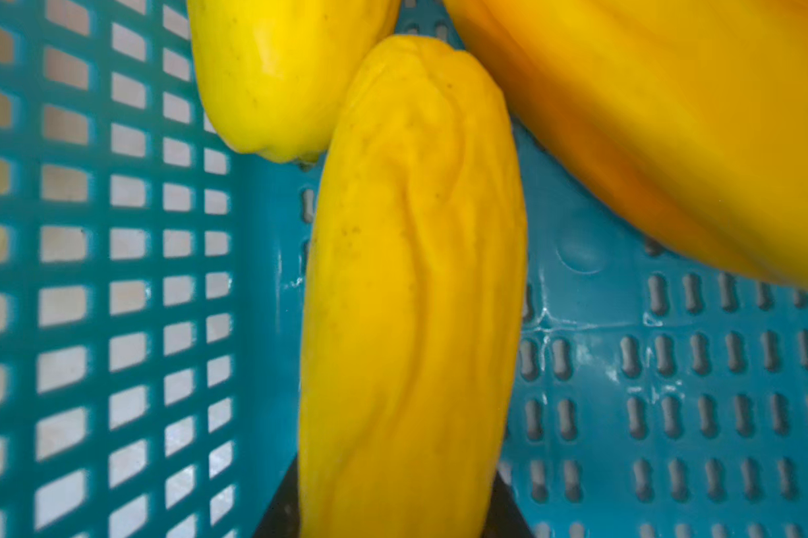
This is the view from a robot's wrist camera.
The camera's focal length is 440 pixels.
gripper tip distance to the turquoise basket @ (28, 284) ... 7.6 cm
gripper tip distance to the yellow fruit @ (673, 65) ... 9.1 cm
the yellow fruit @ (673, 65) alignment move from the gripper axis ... 4.9 cm to the right; 7.5 cm up
